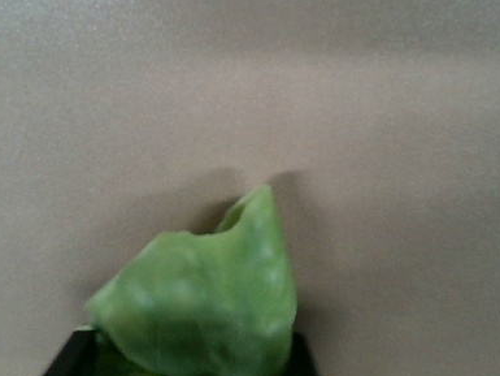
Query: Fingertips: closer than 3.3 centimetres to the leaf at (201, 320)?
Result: no
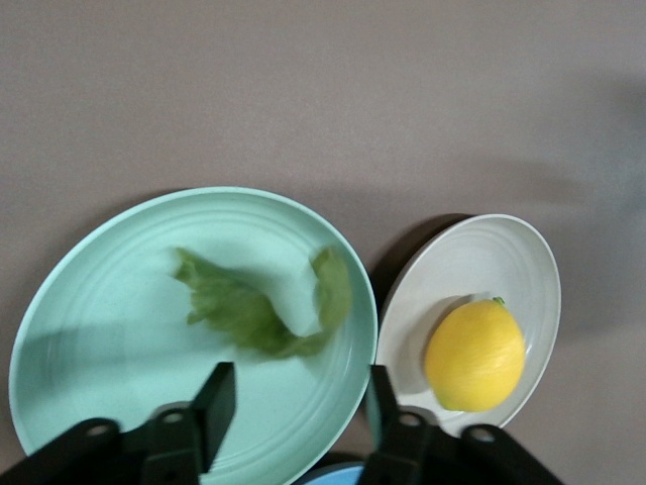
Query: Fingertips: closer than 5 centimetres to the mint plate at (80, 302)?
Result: no
